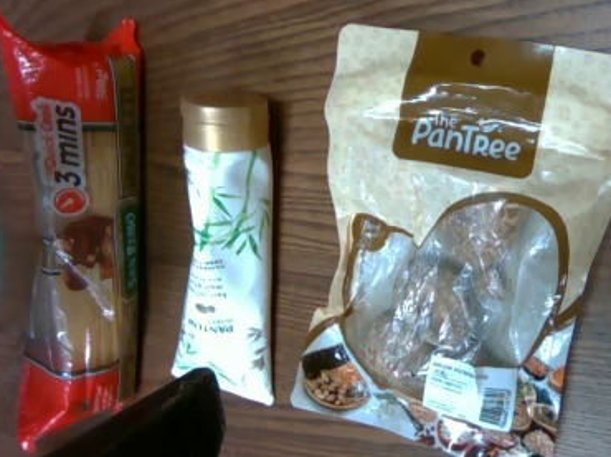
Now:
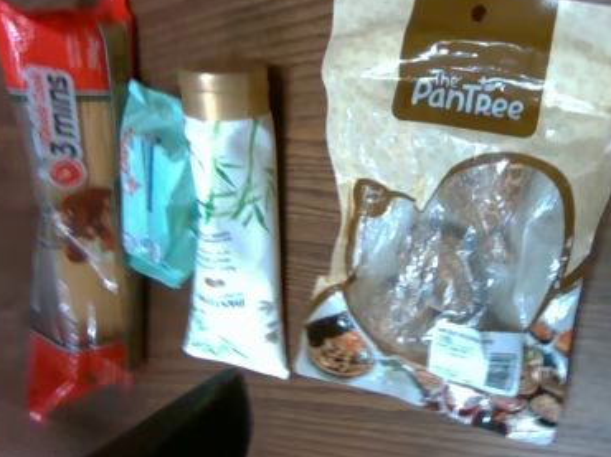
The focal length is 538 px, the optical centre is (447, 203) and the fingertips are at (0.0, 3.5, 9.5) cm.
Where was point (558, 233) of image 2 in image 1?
[553, 271]
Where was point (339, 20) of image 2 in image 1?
[342, 60]
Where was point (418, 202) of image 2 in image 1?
[416, 237]
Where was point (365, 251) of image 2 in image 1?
[363, 284]
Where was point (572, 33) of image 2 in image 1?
[567, 79]
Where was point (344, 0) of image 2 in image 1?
[348, 42]
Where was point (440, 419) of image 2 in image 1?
[434, 454]
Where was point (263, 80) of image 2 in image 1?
[264, 113]
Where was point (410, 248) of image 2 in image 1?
[407, 283]
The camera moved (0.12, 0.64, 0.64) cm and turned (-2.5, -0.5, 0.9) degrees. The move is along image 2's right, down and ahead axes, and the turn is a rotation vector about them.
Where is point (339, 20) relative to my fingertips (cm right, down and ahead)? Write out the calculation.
In image 1: (342, 60)
Lens distortion: small
Corrected for the turn = (342, 60) rotated by (2.5, 0.5, -0.9) degrees = (343, 36)
Parallax in y = 36 - 20 = 16 px
Pixels from centre = 36 - 203 = -167 px
Depth = (focal length × move down - pixels from centre × move ahead) / parallax = (538 × 0.64 - (-167) × 0.64) / 16 = (344.32 - (-106.88)) / 16 = 451.2 / 16 = 28.2 cm
Right of the camera = (x - centre x) × depth / focal length = (339 - 447) × 28.2 / 538 = -5.7 cm
Down from the camera = (y - centre y) × depth / focal length = (20 - 203) × 28.2 / 538 = -9.6 cm
Offset = (right, down, depth) - fingertips = (-5.7, -9.6, 28.2) - (0.0, 3.5, 9.5) = (-5.7, -13.1, 18.7) cm
Would closing now pinch that exact spot? no
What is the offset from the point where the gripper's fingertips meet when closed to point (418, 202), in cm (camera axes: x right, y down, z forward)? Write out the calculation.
In image 1: (416, 237)
Lens distortion: small
Corrected for the turn = (416, 237) rotated by (2.5, 0.5, -0.9) degrees = (421, 214)
Parallax in y = 214 - 202 = 12 px
Pixels from centre = 214 - 203 = 11 px
Depth = (focal length × move down - pixels from centre × move ahead) / parallax = (538 × 0.64 - 11 × 0.64) / 12 = (344.32 - 7.04) / 12 = 337.28 / 12 = 28.1 cm
Right of the camera = (x - centre x) × depth / focal length = (418 - 447) × 28.1 / 538 = -1.5 cm
Down from the camera = (y - centre y) × depth / focal length = (202 - 203) × 28.1 / 538 = -0.1 cm
Offset = (right, down, depth) - fingertips = (-1.5, -0.1, 28.1) - (0.0, 3.5, 9.5) = (-1.5, -3.6, 18.6) cm
Would closing now pinch that exact spot? no
